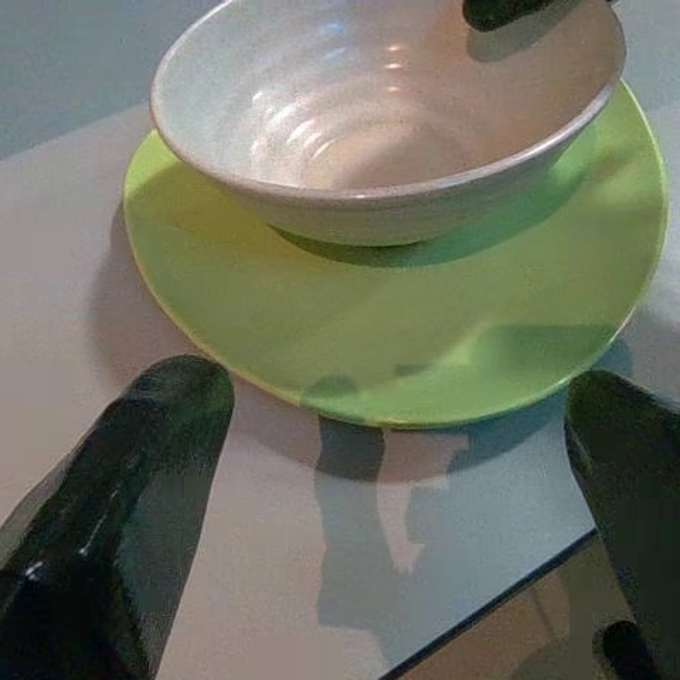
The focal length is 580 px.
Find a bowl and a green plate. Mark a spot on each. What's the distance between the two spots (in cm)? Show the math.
Bowl: at (369, 121), depth: about 23.4 cm
Green plate: at (461, 326), depth: about 18.0 cm
Difference in the image plane: about 8.8 cm
Depth difference = 23.4 - 18.0 = 5.4 cm
Straight-line distance = sqrt(difference in the image plane^2 + depth difference^2) = sqrt(8.8^2 + 5.4^2) = 10.3 cm
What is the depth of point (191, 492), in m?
0.083
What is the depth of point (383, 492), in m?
0.163
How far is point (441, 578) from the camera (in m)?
0.149
